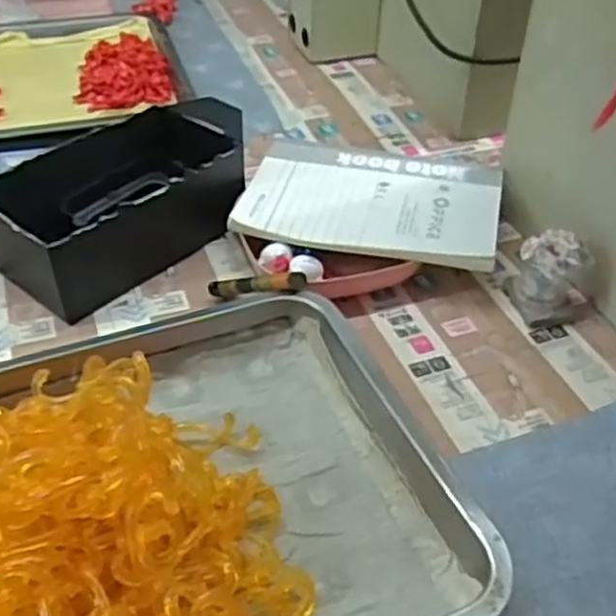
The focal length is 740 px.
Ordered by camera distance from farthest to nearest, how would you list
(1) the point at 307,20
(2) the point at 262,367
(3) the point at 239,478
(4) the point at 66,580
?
1. (1) the point at 307,20
2. (2) the point at 262,367
3. (3) the point at 239,478
4. (4) the point at 66,580

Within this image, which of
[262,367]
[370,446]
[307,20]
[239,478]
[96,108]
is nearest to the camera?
[239,478]

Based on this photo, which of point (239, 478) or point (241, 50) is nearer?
point (239, 478)

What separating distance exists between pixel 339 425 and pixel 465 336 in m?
0.125

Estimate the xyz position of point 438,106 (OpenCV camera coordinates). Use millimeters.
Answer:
(130, -200, 743)

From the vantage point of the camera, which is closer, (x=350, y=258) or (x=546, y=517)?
(x=546, y=517)

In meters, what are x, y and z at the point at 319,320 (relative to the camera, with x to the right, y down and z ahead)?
(0.007, 0.009, 0.484)

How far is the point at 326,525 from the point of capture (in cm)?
40.1

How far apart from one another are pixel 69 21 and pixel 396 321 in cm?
61.0

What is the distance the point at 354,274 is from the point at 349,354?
3.99 inches

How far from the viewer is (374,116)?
0.740 meters

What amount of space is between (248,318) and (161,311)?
77 millimetres

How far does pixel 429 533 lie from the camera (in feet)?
1.271

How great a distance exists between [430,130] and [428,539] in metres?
0.447

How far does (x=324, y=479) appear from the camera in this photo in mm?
423

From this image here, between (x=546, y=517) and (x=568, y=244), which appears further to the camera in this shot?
(x=568, y=244)

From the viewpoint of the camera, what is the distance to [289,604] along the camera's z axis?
0.359 m

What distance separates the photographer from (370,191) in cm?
58.0

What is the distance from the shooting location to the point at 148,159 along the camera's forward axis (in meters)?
0.615

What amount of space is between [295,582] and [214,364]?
0.540 ft

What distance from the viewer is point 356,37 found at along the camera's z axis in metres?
0.821

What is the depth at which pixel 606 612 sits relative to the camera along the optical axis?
366 millimetres

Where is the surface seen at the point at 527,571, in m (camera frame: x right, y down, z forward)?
(0.115, 0.139, 0.381)
